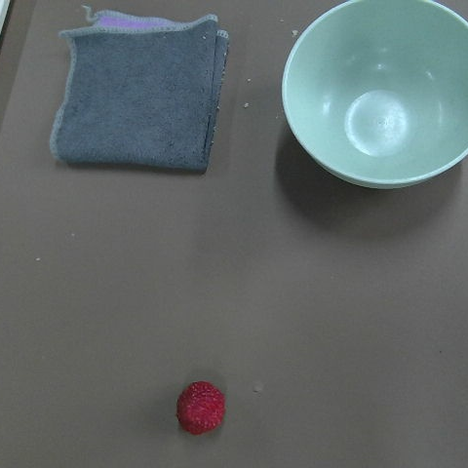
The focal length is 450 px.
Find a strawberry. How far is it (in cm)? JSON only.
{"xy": [200, 409], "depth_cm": 27.7}
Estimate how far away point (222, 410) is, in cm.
29.0
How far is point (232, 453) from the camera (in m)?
0.297
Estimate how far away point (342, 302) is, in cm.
31.3
